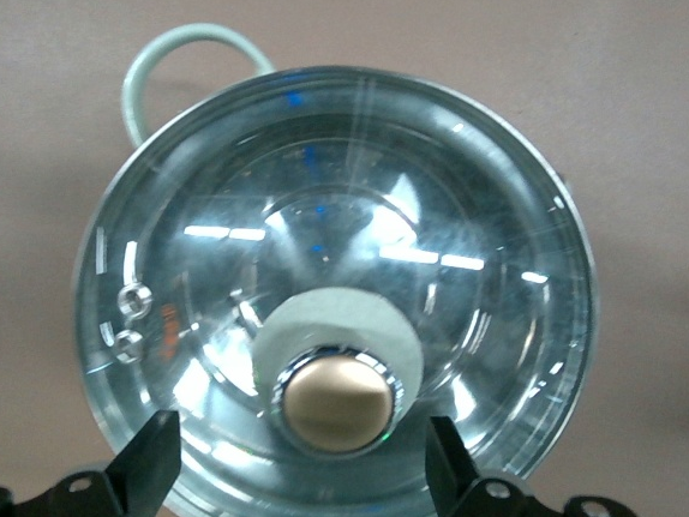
[request] I want to know how far the point at x=533, y=446 is from the camera.
A. 104.0 centimeters
B. 47.9 centimeters
C. 10.2 centimeters
D. 22.1 centimeters
[reply] D.
[request] Would the round shiny knob at x=340, y=397 be more than 7 centimeters from the camera in this shot?
A. No
B. Yes
[reply] B.
[request] Depth of the point at x=556, y=234 from the viewer?
A. 21.6 centimeters
B. 14.5 centimeters
[reply] A.
[request] How much distance separates the camera from the point at x=316, y=152?
A. 54.2 centimeters
B. 23.1 centimeters
C. 35.4 centimeters
[reply] B.
[request] The point at x=247, y=5 or the point at x=70, y=401: which one is farther away from the camera?
A. the point at x=247, y=5
B. the point at x=70, y=401
[reply] B.
[request] Give the depth of the point at x=175, y=20 relative to the camera.
A. 30.6 centimeters
B. 21.8 centimeters
C. 60.5 centimeters
D. 43.0 centimeters
[reply] A.
